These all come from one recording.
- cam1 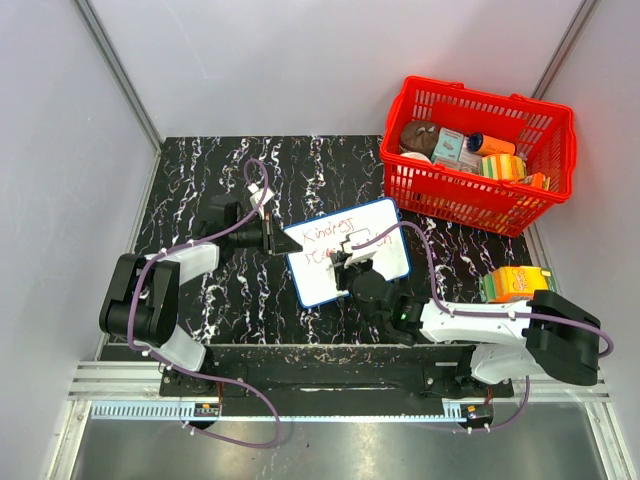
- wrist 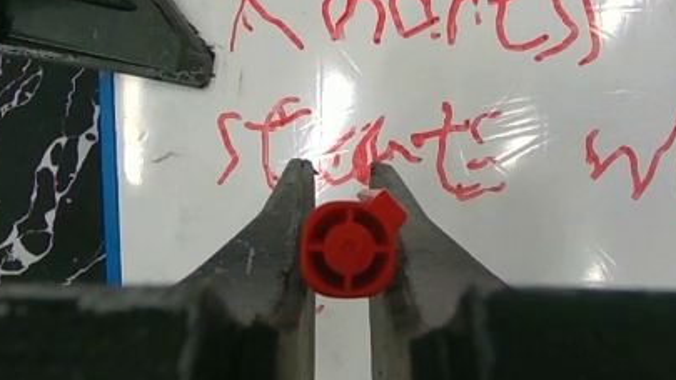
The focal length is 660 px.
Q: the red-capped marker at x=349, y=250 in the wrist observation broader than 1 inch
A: no
